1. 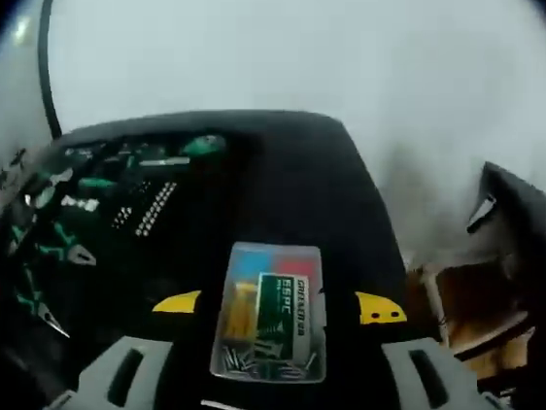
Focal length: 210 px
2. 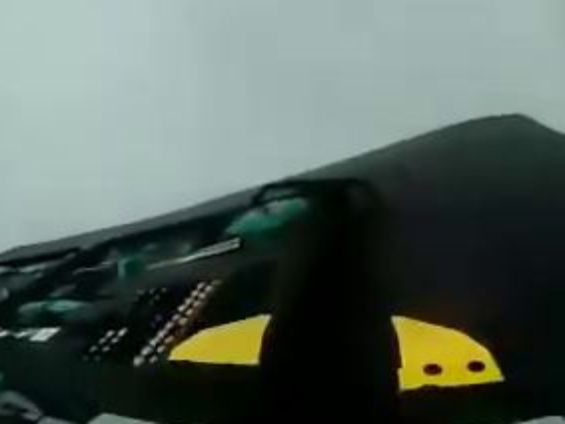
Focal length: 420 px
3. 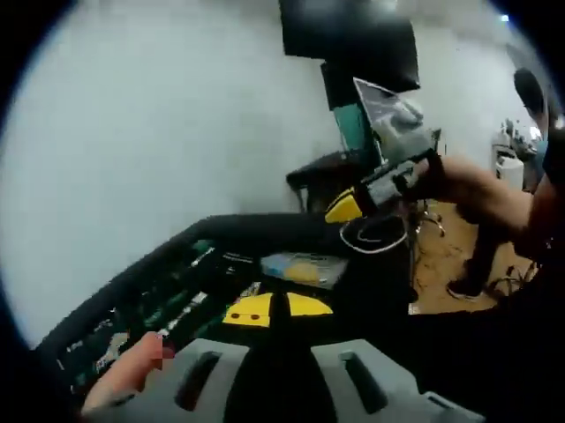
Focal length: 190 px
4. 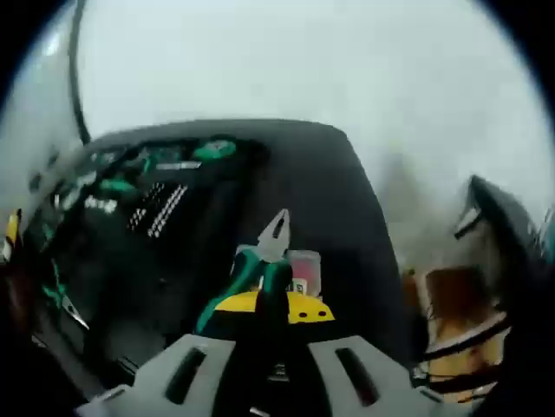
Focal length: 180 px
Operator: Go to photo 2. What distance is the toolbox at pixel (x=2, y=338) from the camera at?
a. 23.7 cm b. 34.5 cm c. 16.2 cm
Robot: a
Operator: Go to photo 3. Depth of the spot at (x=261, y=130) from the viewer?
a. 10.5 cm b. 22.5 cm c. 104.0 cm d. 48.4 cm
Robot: c
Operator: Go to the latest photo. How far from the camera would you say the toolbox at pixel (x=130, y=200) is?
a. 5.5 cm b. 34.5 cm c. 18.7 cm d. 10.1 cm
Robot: c
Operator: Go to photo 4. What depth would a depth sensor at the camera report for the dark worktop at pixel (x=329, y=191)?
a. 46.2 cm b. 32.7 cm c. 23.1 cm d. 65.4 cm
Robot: c
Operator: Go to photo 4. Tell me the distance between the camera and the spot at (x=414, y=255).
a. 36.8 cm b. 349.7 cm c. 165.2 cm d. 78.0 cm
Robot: d
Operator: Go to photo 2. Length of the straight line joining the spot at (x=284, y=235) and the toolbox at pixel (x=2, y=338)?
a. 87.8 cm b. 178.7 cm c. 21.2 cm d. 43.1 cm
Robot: c
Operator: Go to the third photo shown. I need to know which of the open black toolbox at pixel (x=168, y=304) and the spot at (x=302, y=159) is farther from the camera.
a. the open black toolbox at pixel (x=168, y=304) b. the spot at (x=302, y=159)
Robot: b
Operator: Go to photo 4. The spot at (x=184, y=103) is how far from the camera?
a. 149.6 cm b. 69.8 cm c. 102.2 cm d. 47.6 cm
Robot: d
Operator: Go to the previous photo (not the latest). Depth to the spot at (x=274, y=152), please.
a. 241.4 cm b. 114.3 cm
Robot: b
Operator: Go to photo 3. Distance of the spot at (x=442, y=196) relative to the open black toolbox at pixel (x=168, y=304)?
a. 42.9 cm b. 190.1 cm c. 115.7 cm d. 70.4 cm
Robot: a
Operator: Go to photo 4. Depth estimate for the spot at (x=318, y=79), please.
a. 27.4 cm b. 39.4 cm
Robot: b
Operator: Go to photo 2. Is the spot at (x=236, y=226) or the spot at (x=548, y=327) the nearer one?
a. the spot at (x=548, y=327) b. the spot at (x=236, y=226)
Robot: a
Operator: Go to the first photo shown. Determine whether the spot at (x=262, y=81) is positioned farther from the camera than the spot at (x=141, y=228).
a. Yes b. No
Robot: a
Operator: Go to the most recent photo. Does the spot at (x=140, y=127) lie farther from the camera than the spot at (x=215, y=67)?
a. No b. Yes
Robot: b
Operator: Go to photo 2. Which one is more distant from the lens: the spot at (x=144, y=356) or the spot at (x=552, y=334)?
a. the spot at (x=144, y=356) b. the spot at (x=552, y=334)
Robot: a
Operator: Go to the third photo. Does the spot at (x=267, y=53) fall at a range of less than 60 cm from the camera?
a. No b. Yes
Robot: a
